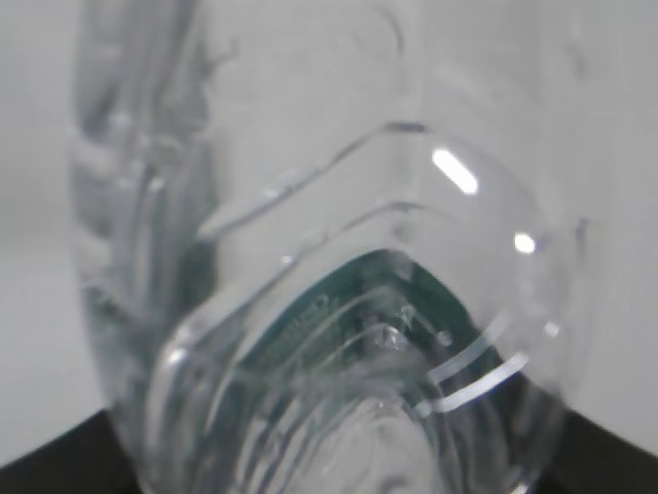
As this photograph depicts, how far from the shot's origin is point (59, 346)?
33.9cm

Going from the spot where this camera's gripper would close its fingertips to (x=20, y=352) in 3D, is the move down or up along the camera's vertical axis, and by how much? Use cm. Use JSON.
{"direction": "down", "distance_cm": 5.1}

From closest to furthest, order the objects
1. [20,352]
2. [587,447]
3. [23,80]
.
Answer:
[587,447]
[23,80]
[20,352]

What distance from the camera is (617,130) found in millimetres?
340

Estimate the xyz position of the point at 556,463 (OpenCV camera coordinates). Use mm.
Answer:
(29, 30, 65)

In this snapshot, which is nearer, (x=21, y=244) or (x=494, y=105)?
(x=21, y=244)

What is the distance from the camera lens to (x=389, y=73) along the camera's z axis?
35.2 cm

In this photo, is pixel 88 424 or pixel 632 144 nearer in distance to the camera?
pixel 88 424

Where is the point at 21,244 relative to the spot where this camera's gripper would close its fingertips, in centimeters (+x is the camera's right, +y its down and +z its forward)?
(-17.6, -1.6, 17.0)

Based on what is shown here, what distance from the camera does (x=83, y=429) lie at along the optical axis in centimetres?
7.3

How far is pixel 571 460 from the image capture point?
65 millimetres

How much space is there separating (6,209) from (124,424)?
0.251 metres

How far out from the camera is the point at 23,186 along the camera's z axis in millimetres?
282

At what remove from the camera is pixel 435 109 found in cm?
35.4

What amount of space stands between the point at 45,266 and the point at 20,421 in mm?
108

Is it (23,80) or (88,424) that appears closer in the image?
(88,424)

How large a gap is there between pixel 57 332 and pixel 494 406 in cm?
32.8

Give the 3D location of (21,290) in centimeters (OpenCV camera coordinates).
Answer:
(-18.3, 3.7, 30.0)

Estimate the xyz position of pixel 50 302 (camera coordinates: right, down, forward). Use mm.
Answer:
(-177, 46, 321)

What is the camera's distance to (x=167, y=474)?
0.246ft

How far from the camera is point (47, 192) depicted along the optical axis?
0.295 meters

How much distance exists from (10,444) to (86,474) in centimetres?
34.0

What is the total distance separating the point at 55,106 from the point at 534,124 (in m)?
0.303

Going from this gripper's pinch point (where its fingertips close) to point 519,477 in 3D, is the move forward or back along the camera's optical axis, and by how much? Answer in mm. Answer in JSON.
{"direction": "back", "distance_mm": 50}

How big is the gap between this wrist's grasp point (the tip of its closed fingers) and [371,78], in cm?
26.7

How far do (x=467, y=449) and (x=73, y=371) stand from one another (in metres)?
0.339

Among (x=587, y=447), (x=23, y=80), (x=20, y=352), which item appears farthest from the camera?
(x=20, y=352)
